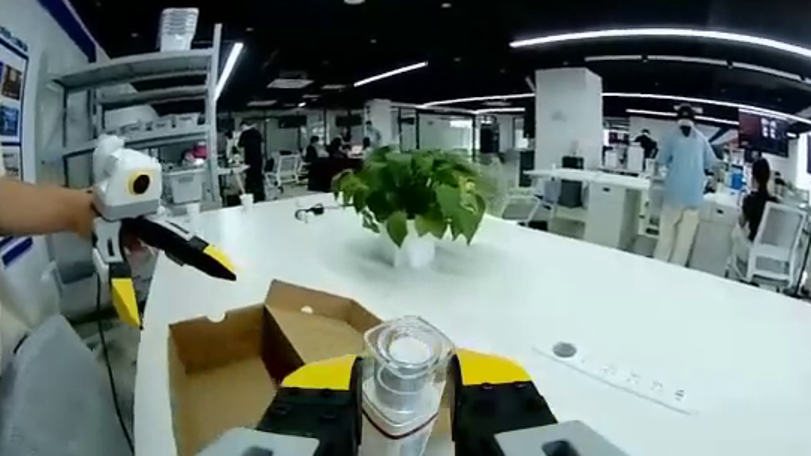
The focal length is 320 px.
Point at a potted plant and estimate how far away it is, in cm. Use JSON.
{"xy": [415, 196], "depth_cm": 68.4}
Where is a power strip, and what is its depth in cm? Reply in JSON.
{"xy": [564, 353], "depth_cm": 41.1}
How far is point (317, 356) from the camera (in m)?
0.324
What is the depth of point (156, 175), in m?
0.252
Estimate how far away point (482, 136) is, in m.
5.644
